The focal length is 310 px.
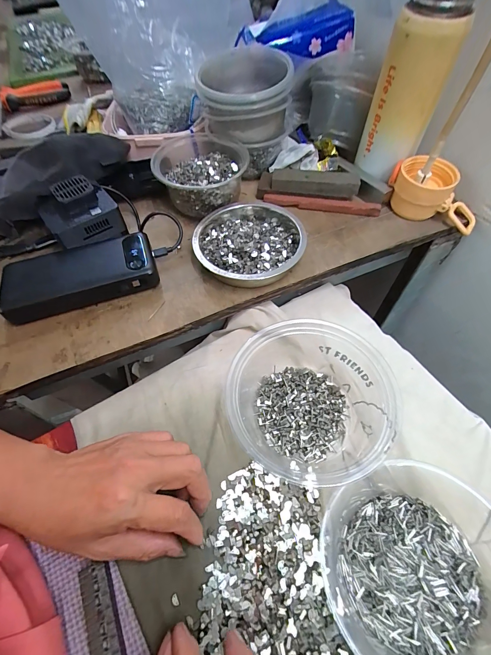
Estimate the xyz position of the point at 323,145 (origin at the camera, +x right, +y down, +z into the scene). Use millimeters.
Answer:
(102, -236, 409)

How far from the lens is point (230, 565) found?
22.7 cm

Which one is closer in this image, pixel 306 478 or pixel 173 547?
pixel 173 547

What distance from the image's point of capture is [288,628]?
200 millimetres

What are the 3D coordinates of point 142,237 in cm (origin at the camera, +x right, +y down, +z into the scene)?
(-11.9, -10.5, 36.3)

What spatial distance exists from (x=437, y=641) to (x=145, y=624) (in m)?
0.187

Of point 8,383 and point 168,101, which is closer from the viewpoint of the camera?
point 8,383

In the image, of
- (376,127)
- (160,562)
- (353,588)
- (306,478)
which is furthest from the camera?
(376,127)

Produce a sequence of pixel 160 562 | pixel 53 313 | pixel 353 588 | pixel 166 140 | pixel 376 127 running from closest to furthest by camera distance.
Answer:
pixel 353 588 → pixel 160 562 → pixel 53 313 → pixel 376 127 → pixel 166 140

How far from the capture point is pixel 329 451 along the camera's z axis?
27.6cm

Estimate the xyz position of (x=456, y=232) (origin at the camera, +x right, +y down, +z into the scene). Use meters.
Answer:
(0.270, -0.122, 0.401)

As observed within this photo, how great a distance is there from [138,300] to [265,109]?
26.6cm

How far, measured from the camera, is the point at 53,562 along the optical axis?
23.4cm

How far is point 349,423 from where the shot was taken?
29.0 centimetres

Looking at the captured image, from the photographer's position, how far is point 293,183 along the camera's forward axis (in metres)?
0.402

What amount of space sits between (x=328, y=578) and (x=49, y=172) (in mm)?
492

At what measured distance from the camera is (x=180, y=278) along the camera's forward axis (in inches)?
14.04

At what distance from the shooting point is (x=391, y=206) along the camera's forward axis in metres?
0.405

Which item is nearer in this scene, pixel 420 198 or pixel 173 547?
pixel 173 547

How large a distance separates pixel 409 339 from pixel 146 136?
0.539 metres

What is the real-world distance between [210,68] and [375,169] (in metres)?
0.242

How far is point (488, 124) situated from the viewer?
1.156 feet

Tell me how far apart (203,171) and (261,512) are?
1.187 feet
